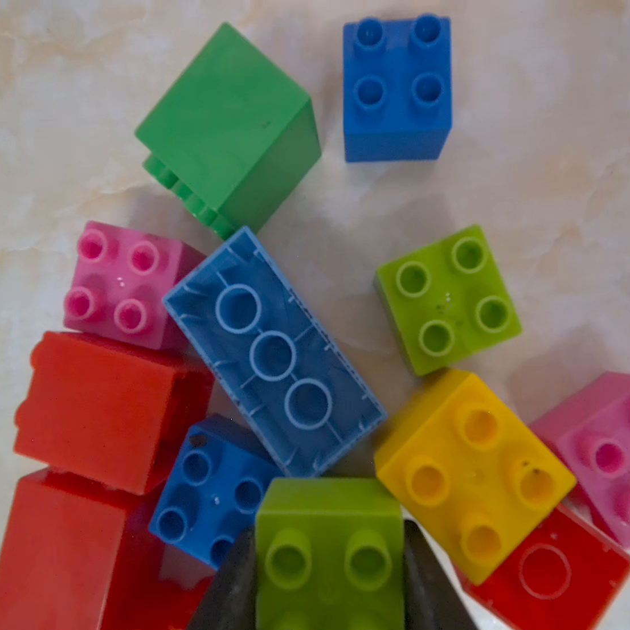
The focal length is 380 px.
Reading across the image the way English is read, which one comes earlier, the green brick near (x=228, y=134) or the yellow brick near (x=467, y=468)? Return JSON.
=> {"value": "the green brick"}
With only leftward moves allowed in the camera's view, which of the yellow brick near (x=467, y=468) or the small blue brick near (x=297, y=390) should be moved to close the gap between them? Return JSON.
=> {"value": "the yellow brick"}
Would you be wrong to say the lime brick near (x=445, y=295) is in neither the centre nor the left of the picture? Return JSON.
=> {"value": "no"}
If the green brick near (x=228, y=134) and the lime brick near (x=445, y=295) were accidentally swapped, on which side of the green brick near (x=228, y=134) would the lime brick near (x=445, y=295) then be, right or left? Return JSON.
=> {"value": "left"}
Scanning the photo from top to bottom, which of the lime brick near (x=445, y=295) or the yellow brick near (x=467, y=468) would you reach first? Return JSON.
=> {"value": "the lime brick"}
